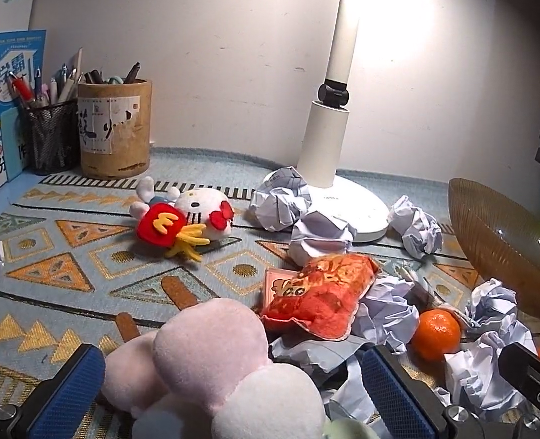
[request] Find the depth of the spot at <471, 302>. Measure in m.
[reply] 0.221 m, roughly.
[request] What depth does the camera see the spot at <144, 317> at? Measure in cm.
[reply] 18.0 cm or so.
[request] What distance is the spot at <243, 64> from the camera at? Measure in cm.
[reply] I'd say 37.5 cm.
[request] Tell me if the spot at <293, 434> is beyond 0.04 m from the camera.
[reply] Yes.
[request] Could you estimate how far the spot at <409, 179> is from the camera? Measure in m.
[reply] It's 0.463 m away.
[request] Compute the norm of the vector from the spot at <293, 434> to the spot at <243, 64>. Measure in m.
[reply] ~0.404 m
